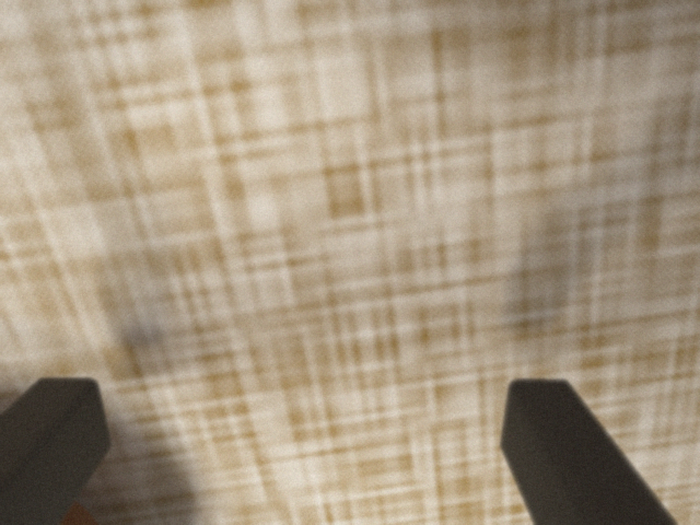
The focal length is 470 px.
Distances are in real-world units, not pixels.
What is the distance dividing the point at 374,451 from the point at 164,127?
0.08 m

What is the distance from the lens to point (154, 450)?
0.10m

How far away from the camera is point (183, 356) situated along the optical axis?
3.69 inches

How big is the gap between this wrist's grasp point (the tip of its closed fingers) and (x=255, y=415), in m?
0.03

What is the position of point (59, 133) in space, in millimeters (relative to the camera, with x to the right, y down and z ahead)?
(-48, -21, 77)

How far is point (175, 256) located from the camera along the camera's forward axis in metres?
0.09

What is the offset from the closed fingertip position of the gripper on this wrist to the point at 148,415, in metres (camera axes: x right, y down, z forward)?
(-0.035, 0.007, 0.021)

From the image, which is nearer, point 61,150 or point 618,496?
point 618,496

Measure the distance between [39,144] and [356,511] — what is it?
0.10 meters

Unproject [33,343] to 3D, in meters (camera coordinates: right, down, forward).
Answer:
(-0.062, 0.016, 0.091)

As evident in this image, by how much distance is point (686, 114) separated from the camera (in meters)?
0.08

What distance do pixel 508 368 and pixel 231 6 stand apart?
0.280ft

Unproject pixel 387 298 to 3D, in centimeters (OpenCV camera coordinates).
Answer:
(0.7, 0.7, 9.1)

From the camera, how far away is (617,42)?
7.7 centimetres

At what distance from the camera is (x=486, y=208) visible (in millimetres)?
86

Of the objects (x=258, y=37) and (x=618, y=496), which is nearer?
(x=618, y=496)

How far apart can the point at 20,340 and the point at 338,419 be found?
6.6cm

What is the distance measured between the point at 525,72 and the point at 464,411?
69 mm

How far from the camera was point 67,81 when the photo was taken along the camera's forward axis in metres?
0.07

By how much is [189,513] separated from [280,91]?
0.10 meters

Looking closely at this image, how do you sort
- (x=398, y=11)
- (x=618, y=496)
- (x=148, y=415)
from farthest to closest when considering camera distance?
(x=148, y=415), (x=398, y=11), (x=618, y=496)

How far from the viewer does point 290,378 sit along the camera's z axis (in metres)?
0.10

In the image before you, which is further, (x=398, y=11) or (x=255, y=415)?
(x=255, y=415)

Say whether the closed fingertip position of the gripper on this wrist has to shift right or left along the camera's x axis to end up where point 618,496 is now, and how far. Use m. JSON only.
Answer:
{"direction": "right", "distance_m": 0.038}

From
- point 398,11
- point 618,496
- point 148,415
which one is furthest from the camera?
point 148,415

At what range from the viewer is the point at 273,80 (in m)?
0.08
